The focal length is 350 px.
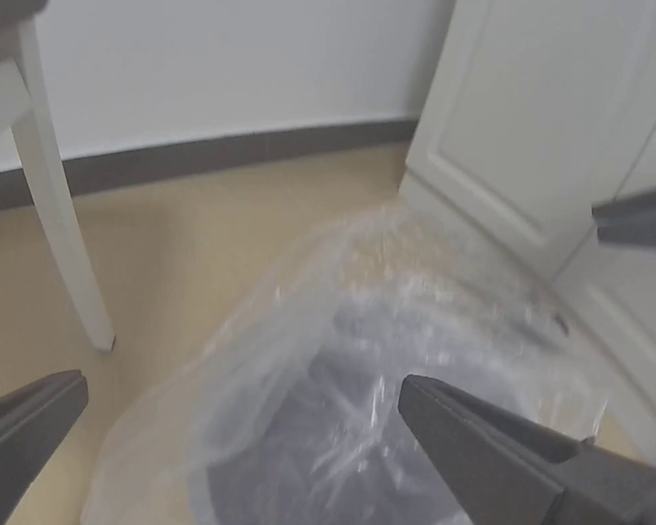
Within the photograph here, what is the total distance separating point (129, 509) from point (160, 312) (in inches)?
10.57

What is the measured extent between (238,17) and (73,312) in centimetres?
59.0

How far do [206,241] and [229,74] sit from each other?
13.28 inches

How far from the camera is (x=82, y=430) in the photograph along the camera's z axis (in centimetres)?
32.8

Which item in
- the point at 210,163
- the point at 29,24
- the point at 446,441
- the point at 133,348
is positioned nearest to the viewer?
the point at 446,441

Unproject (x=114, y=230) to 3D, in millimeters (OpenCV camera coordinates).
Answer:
(-381, -50, 548)

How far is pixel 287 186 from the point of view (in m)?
0.774

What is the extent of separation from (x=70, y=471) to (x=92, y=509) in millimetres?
51

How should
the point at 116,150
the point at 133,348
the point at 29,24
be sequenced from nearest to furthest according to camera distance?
the point at 29,24
the point at 133,348
the point at 116,150

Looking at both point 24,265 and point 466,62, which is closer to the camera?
point 24,265

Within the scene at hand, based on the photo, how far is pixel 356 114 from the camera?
88.1 centimetres

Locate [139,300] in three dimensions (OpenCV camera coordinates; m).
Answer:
(-0.278, 0.063, 0.474)

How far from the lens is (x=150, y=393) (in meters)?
0.386

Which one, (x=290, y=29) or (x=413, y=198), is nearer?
(x=290, y=29)

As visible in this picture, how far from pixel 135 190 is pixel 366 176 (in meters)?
0.566

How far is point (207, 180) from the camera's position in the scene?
0.721 meters

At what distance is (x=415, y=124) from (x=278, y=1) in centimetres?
61.5

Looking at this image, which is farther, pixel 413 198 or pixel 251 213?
pixel 413 198

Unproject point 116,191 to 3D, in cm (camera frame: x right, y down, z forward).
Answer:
(-43.2, -14.1, 62.2)

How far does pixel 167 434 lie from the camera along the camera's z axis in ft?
1.195

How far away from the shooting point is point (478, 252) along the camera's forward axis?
71.0cm

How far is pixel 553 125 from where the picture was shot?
1.637 ft

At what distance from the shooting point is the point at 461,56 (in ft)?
1.908
